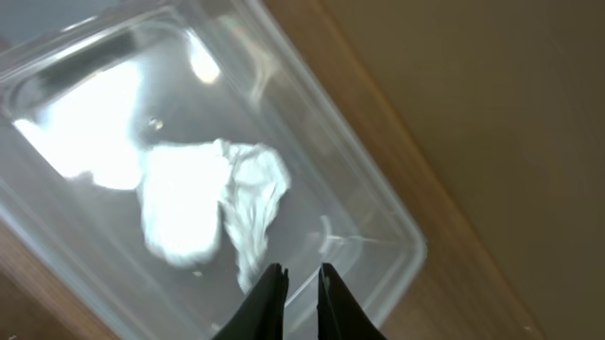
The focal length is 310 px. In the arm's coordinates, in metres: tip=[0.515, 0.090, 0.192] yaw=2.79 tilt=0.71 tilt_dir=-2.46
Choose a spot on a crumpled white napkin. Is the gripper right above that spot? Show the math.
Crumpled white napkin: at (217, 204)
Spot straight below the gripper: (214, 235)
Offset right in the picture ≈ 0.002 m
Offset up in the picture ≈ 0.027 m
Picture right, in the arm's axes = (cos(yaw), sin(yaw)) = (cos(2.79), sin(2.79)) = (-0.939, 0.344)
Picture up, in the arm's axes = (-sin(yaw), cos(yaw)) = (-0.344, -0.939)
Move = offset right × picture right + offset up × picture up = 0.002 × (-0.939, 0.344) + 0.027 × (-0.344, -0.939) = (-0.011, -0.025) m
New position = tip + move = (0.515, 0.090) + (-0.011, -0.025) = (0.504, 0.065) m
Length of the move = √((-0.011)² + (-0.025)²) = 0.027 m
Lined up (within 0.02 m)? 0.027 ≥ 0.02, so no
